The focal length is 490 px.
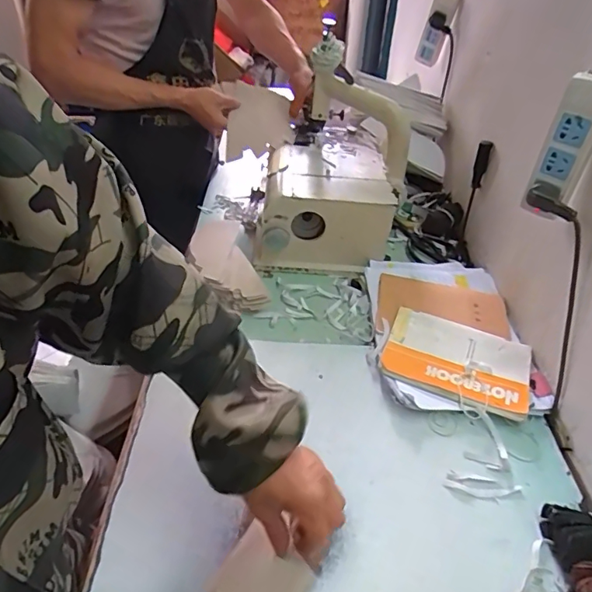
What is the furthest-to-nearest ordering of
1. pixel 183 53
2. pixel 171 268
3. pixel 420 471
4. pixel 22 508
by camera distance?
pixel 183 53 > pixel 420 471 > pixel 171 268 > pixel 22 508

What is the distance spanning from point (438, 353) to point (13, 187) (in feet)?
1.946

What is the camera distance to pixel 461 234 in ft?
3.308

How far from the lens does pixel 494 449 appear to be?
61.7 cm

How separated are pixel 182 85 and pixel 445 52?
1.936 ft

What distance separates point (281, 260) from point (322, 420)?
351mm

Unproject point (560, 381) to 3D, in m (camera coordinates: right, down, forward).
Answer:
(0.354, 0.114, 0.657)

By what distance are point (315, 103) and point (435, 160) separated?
29.4 cm

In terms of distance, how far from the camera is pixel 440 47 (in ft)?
3.613

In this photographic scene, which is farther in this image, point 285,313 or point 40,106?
point 285,313

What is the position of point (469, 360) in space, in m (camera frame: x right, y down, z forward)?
(0.249, 0.092, 0.706)

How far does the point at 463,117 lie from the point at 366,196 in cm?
50.5

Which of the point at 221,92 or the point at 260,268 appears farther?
the point at 221,92

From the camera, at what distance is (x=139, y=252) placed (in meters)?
0.393

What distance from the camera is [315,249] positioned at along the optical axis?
871 mm

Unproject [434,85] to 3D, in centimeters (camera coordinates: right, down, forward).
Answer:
(33.3, -50.5, 118.1)

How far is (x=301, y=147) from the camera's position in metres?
0.977

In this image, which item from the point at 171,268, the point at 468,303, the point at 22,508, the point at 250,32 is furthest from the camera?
the point at 250,32

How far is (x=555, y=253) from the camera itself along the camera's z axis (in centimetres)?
80.7

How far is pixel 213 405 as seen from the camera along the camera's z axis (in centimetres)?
41.2

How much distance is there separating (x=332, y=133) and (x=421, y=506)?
0.736m

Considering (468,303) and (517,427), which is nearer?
(517,427)

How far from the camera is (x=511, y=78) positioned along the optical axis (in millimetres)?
922
